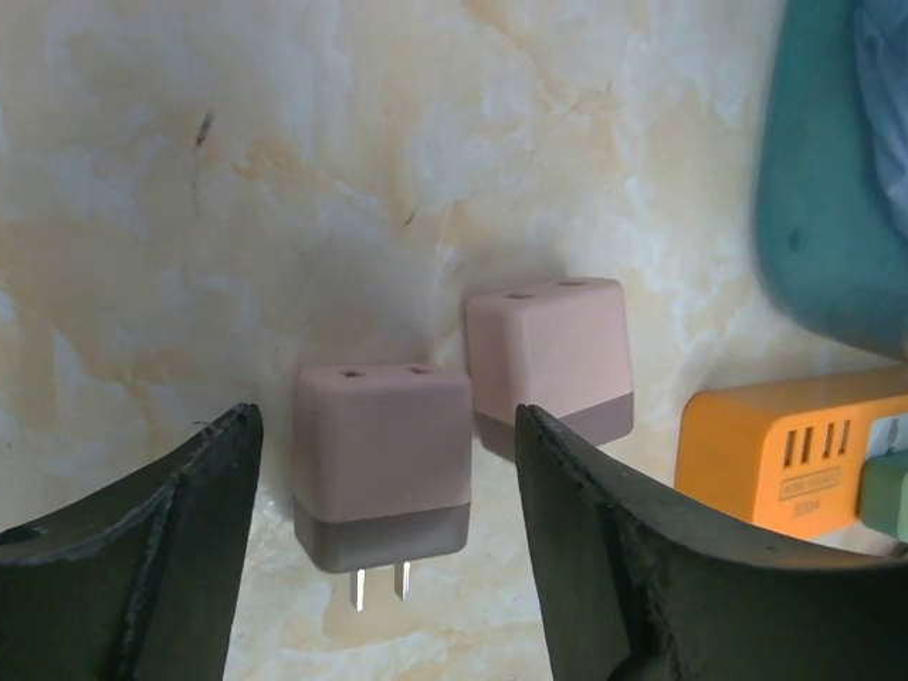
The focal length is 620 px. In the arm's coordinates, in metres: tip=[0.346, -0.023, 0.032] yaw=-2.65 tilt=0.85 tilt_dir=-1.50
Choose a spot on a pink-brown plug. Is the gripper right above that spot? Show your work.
Pink-brown plug: pixel (379, 447)
Spot straight below the gripper: (387, 420)
Gap right in the picture ≈ -0.006 m
Gap up in the picture ≈ -0.005 m
Picture right, in the arm's axes = (cos(yaw), sin(yaw)) = (cos(-2.65), sin(-2.65)) = (-0.882, -0.472)
Picture up, in the arm's axes = (-sin(yaw), cos(yaw)) = (0.472, -0.882)
Move = gap right × picture right + gap up × picture up = -0.006 × (-0.882, -0.472) + (-0.005) × (0.472, -0.882) = (0.003, 0.007) m
Goal = tip + move = (0.346, -0.023) + (0.003, 0.007) = (0.349, -0.016) m
Distance to move = √(0.003² + 0.007²) = 0.008 m
Lined up (within 0.02 m)? 0.008 < 0.02, so yes
